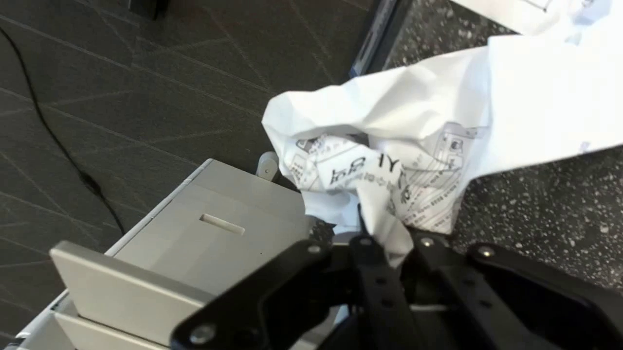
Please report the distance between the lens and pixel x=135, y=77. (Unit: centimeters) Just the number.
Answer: 109.5
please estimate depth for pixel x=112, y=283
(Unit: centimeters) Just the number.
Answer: 19.7
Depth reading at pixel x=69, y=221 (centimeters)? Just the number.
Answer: 132.0
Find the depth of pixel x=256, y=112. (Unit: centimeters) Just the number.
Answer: 111.3
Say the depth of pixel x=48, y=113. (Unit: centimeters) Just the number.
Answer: 115.8
